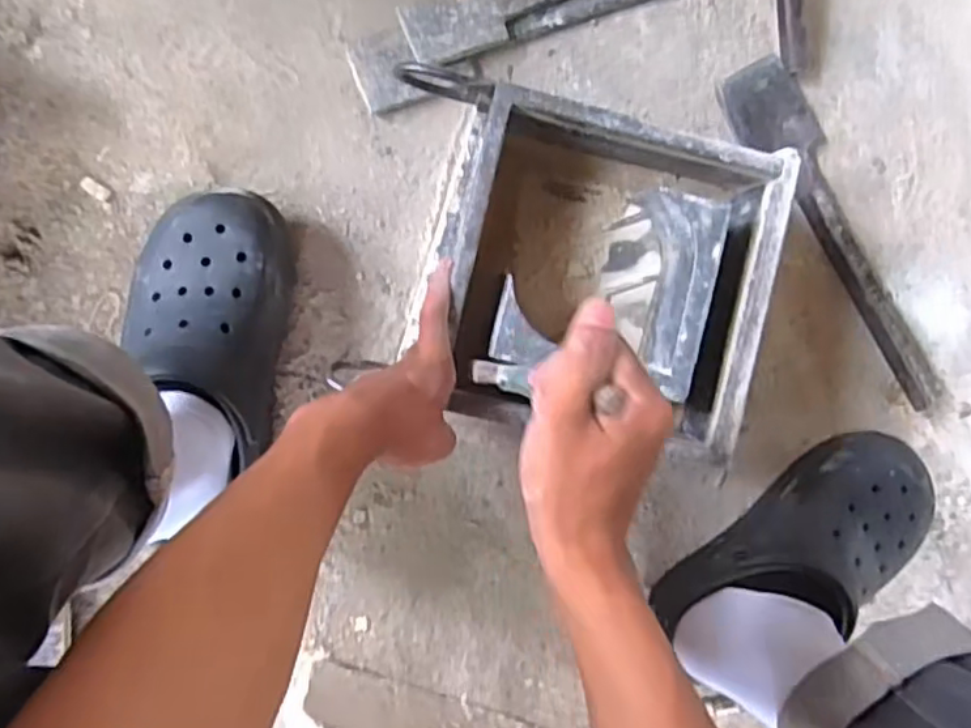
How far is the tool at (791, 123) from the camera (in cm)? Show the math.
Edges: (747, 65), (920, 412)
Real size parallel to the image plane ≈ 34.0 cm
Size in pixels = √((920 − 747)² + (412 − 65)²) = 388 px
Focal length ≈ 780 px
Depth = focal length × real size ÷ size in pixels = 780 × 34.0 ÷ 388 = 68.4 cm
